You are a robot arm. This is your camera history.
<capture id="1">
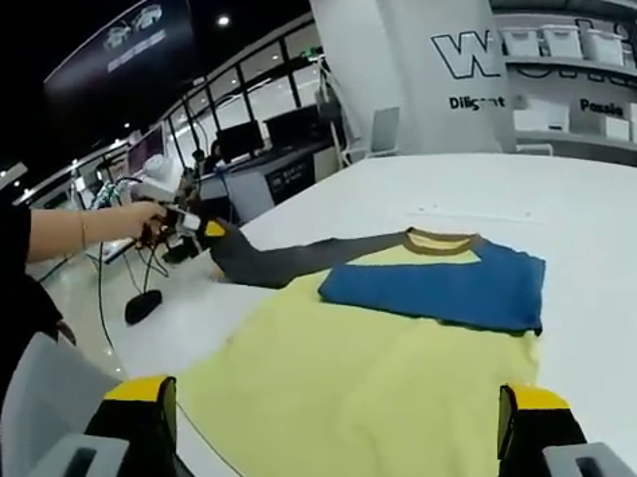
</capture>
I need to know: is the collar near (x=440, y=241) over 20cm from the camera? yes
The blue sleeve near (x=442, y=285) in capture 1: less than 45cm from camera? yes
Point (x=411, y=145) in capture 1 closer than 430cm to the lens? yes
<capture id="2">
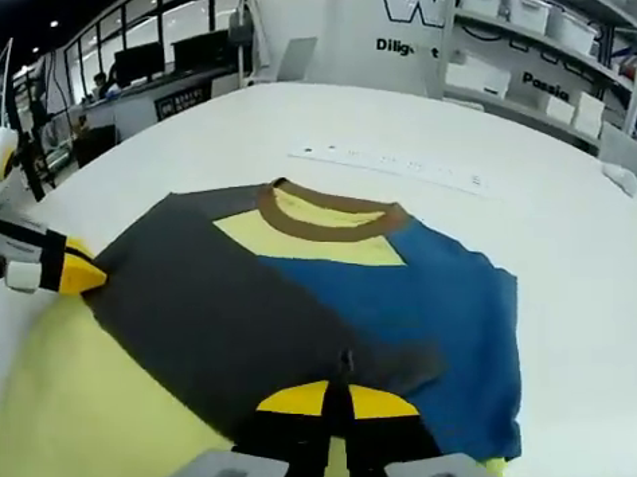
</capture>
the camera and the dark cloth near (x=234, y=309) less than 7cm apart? no
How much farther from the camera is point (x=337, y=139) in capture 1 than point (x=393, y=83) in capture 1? Point (x=337, y=139) in capture 1 sits deeper in the scene than point (x=393, y=83) in capture 1, by 47cm.
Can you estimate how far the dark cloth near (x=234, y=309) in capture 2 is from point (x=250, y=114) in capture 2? From point (x=250, y=114) in capture 2 to the dark cloth near (x=234, y=309) in capture 2 it is 51cm.
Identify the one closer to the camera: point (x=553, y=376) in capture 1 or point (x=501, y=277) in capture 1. Comparing point (x=553, y=376) in capture 1 with point (x=501, y=277) in capture 1, the nearer to the camera is point (x=553, y=376) in capture 1.
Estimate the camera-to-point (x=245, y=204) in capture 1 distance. Point (x=245, y=204) in capture 1 appears at a camera distance of 250cm.
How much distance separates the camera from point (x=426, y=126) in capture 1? Point (x=426, y=126) in capture 1 appears at a camera distance of 244cm.
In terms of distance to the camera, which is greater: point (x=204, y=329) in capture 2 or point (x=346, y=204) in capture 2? Between point (x=204, y=329) in capture 2 and point (x=346, y=204) in capture 2, the more distant from the lens is point (x=346, y=204) in capture 2.
